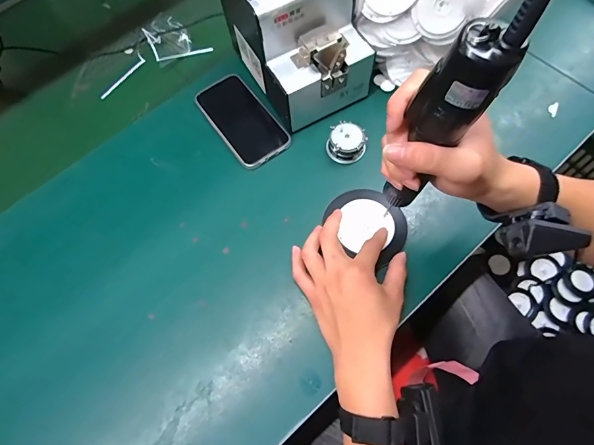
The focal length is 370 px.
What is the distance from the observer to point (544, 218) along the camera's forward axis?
30.4 centimetres

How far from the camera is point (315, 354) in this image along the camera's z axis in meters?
0.396

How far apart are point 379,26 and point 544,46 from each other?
0.883 feet

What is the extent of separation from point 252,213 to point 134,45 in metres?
0.376

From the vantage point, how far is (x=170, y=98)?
1.776ft

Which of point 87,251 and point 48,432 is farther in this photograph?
point 87,251

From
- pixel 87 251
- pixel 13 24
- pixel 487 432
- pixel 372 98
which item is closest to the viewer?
pixel 487 432

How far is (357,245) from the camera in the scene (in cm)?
43.2

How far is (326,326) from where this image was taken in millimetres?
381

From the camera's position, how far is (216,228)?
1.490ft

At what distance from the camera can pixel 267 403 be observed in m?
0.381

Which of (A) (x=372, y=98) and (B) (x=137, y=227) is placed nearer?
(B) (x=137, y=227)

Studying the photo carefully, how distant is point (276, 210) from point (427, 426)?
0.277 metres

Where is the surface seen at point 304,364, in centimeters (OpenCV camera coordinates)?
(0.8, 15.2, 39.3)

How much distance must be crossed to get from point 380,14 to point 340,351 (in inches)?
15.36

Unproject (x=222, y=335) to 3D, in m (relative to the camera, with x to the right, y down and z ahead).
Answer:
(-0.082, 0.125, 0.406)

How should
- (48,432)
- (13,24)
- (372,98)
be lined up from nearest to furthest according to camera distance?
1. (48,432)
2. (372,98)
3. (13,24)

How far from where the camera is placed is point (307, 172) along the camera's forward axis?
478 millimetres

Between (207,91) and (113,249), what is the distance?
9.88 inches

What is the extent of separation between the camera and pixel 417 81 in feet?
0.865

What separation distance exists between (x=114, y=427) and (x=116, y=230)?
8.62 inches

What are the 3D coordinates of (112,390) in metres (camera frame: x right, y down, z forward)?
(-0.194, 0.176, 0.385)
